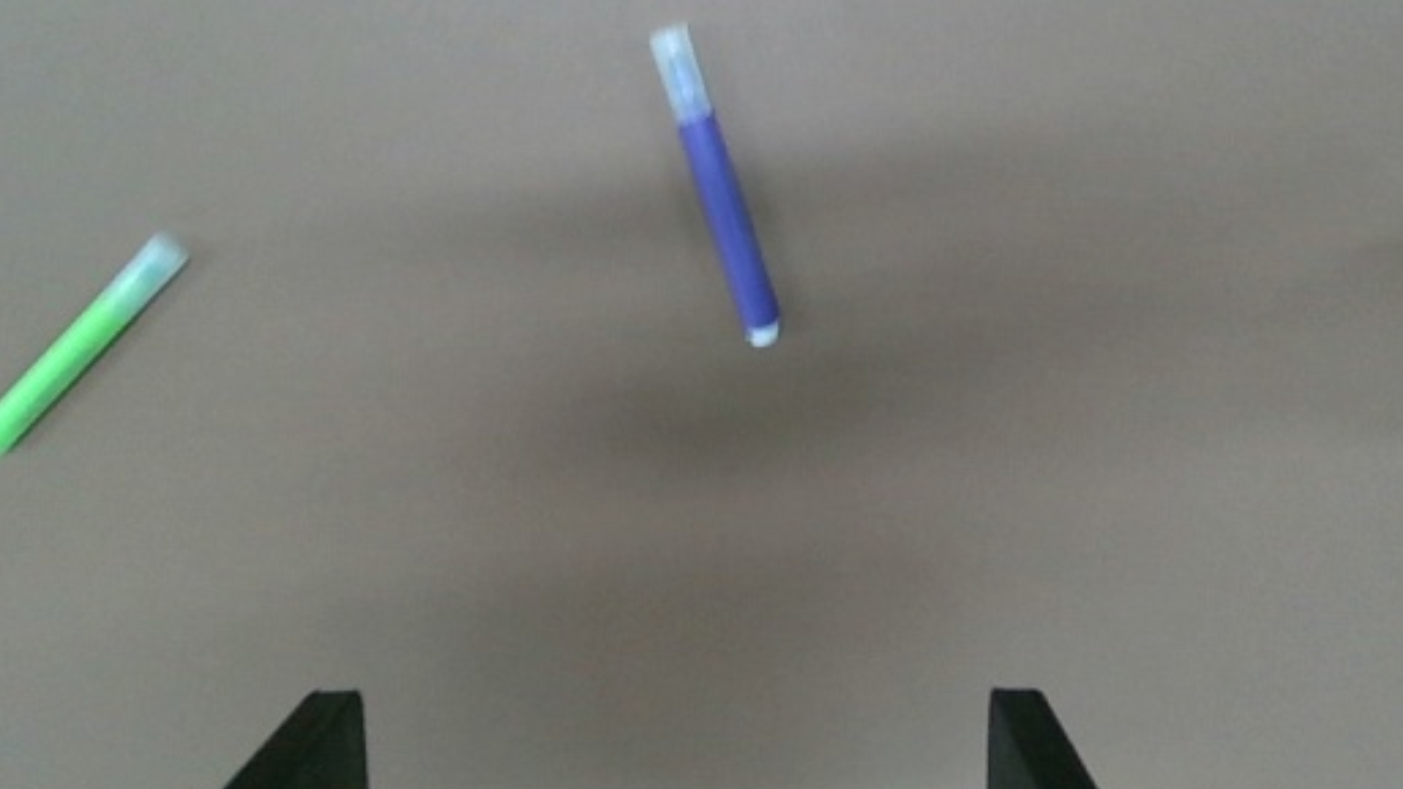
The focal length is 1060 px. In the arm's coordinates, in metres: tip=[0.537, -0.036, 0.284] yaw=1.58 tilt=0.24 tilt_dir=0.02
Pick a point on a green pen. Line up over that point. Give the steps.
Green pen: at (69, 353)
Going straight down, the gripper lands at: (717, 245)
Gap right in the image ≈ -0.272 m
Gap up in the image ≈ -0.042 m
Image right, in the arm's axes = (cos(yaw), sin(yaw)) = (cos(1.58), sin(1.58)) = (-0.009, 1.000)
Image up, in the arm's axes = (-sin(yaw), cos(yaw)) = (-1.000, -0.009)
Move = gap right × image right + gap up × image up = -0.272 × (-0.009, 1.000) + (-0.042) × (-1.000, -0.009) = (0.044, -0.272) m
Goal = tip + move = (0.537, -0.036) + (0.044, -0.272) = (0.581, -0.308) m
Distance to move = √(0.044² + (-0.272)²) = 0.276 m
Lined up to begin with (within 0.02 m)? 0.276 ≥ 0.02, so no
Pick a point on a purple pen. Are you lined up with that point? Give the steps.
Purple pen: at (721, 187)
Going straight down, the gripper lands at: (717, 245)
Gap right in the image ≈ 0.003 m
Gap up in the image ≈ 0.024 m
Image right, in the arm's axes = (cos(yaw), sin(yaw)) = (cos(1.58), sin(1.58)) = (-0.009, 1.000)
Image up, in the arm's axes = (-sin(yaw), cos(yaw)) = (-1.000, -0.009)
Move = gap right × image right + gap up × image up = 0.003 × (-0.009, 1.000) + 0.024 × (-1.000, -0.009) = (-0.024, 0.003) m
Goal = tip + move = (0.537, -0.036) + (-0.024, 0.003) = (0.513, -0.033) m
Distance to move = √((-0.024)² + 0.003²) = 0.024 m
Lined up (within 0.02 m)? 0.024 ≥ 0.02, so no
